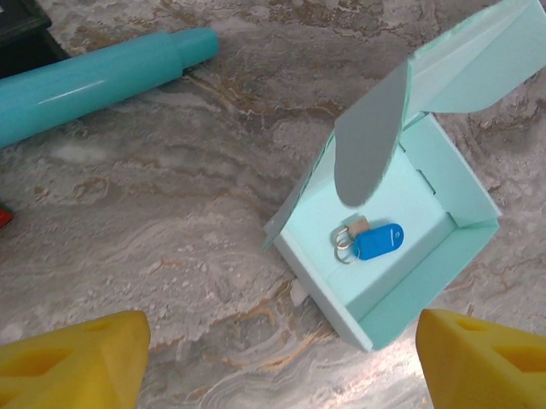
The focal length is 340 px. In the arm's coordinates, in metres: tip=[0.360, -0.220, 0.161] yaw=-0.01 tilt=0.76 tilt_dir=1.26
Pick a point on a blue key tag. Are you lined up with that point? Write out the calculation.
Blue key tag: pixel (378, 241)
Spot straight below the gripper: (224, 311)
Gap right in the image ≈ 0.115 m
Gap up in the image ≈ 0.050 m
Image right, in the arm's axes = (cos(yaw), sin(yaw)) = (cos(-0.01), sin(-0.01)) = (1.000, -0.010)
Image up, in the arm's axes = (-sin(yaw), cos(yaw)) = (0.010, 1.000)
Move = gap right · image right + gap up · image up = 0.115 · (1.000, -0.010) + 0.050 · (0.010, 1.000) = (0.116, 0.049) m
New position = tip + move = (0.360, -0.220) + (0.116, 0.049) = (0.476, -0.171) m
Distance to move = √(0.116² + 0.049²) = 0.126 m
Lined up (within 0.02 m)? 0.126 ≥ 0.02, so no
